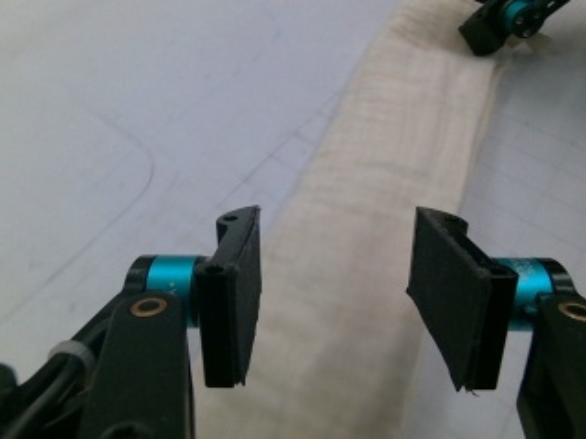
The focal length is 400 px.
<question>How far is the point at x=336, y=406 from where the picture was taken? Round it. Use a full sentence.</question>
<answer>In camera coordinates, the point at x=336, y=406 has a depth of 14 centimetres.</answer>
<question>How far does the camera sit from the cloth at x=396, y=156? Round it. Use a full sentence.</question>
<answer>The cloth at x=396, y=156 lies at roughly 20 centimetres from the camera.</answer>
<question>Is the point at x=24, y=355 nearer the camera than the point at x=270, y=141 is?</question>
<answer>Yes.</answer>
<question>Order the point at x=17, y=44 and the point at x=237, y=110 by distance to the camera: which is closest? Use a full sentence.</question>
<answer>Looking at the point at x=17, y=44 and the point at x=237, y=110, what sits nearer the lens is the point at x=237, y=110.</answer>
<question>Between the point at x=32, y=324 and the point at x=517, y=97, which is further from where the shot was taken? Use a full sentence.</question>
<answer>Of the point at x=517, y=97 and the point at x=32, y=324, the more remote from the camera is the point at x=517, y=97.</answer>
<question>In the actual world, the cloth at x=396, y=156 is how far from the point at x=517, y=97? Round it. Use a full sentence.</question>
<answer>The vector from the cloth at x=396, y=156 to the point at x=517, y=97 has a length of 9 centimetres.</answer>
